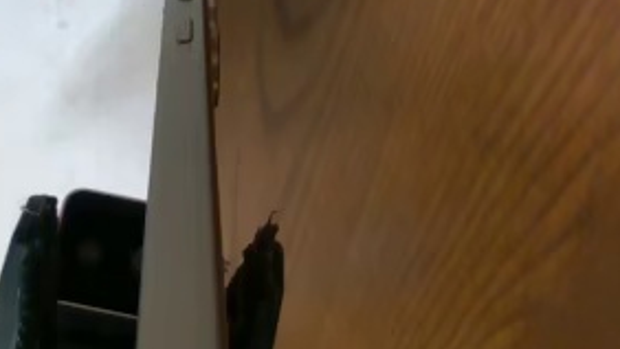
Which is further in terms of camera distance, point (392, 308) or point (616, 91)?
point (392, 308)

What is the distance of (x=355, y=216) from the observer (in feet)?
1.95

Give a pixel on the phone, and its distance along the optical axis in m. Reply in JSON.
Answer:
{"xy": [190, 207], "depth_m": 0.099}

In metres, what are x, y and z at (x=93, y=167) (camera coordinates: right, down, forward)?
(-0.193, -0.006, 0.617)

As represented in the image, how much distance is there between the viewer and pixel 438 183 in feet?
1.71

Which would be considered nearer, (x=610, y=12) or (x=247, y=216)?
(x=610, y=12)

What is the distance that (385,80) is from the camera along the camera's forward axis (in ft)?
1.71

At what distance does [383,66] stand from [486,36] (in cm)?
8.4

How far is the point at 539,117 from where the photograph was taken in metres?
0.45

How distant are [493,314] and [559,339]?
4.7cm

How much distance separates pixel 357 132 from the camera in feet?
1.84

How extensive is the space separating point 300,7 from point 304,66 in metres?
0.05

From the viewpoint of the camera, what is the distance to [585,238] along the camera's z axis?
45.2 cm

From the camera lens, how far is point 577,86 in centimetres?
42.6

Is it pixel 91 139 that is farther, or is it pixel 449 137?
pixel 91 139

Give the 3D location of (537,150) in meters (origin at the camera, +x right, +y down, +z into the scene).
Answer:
(0.131, -0.013, 0.456)

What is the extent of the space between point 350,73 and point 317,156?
8.6 cm

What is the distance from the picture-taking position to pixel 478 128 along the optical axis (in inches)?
18.94
